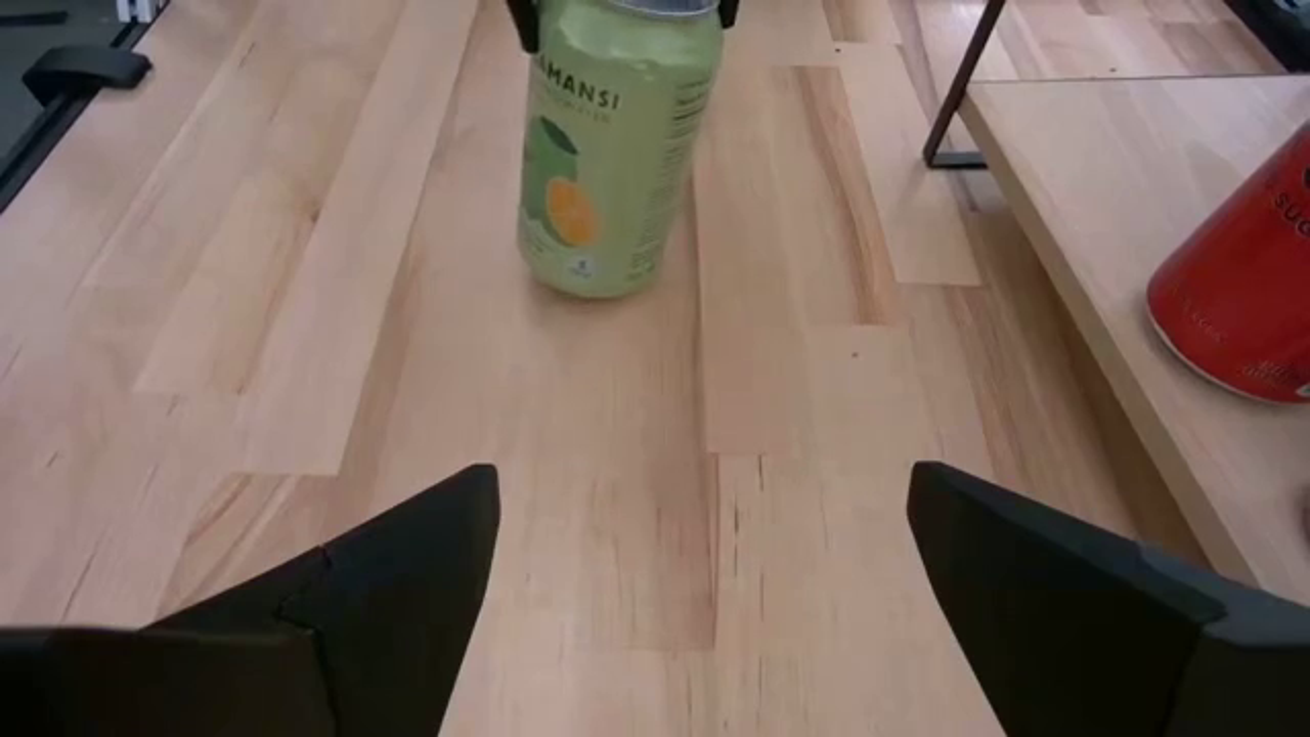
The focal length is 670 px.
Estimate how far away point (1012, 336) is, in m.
0.294
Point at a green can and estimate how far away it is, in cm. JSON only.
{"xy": [625, 62], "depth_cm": 20.7}
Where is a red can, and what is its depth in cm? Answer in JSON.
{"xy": [1231, 285], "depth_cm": 20.8}
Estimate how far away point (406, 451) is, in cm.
25.2
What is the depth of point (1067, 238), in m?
0.265
